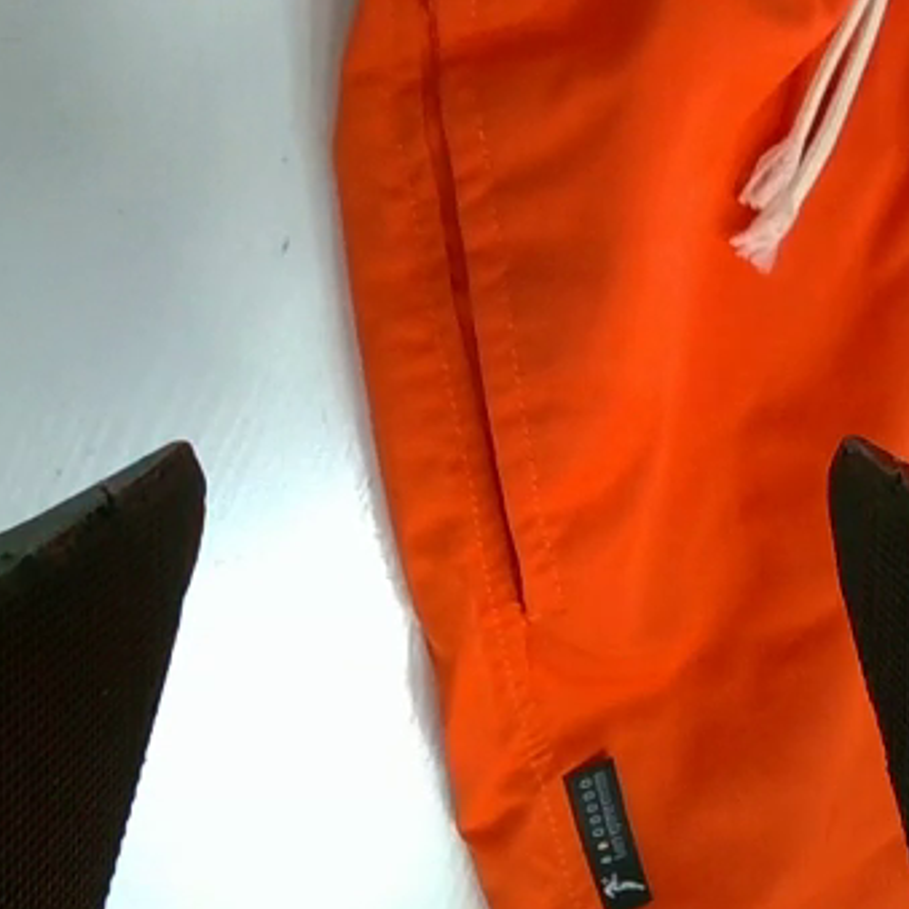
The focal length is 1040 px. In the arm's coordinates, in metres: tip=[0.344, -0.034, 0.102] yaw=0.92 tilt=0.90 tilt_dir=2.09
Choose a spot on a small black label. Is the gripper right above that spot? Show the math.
Small black label: pixel (607, 835)
Going straight down, the gripper lands at: (414, 411)
Error right in the picture ≈ 0.039 m
Error up in the picture ≈ -0.091 m
Picture right, in the arm's axes = (cos(yaw), sin(yaw)) = (cos(0.92), sin(0.92)) = (0.606, 0.796)
Picture up, in the arm's axes = (-sin(yaw), cos(yaw)) = (-0.796, 0.606)
Move = error right × picture right + error up × picture up = 0.039 × (0.606, 0.796) + (-0.091) × (-0.796, 0.606) = (0.096, -0.024) m
Target = tip + move = (0.344, -0.034) + (0.096, -0.024) = (0.440, -0.058) m
Length of the move = √(0.096² + (-0.024)²) = 0.099 m
Lined up (within 0.02 m)? 0.099 ≥ 0.02, so no
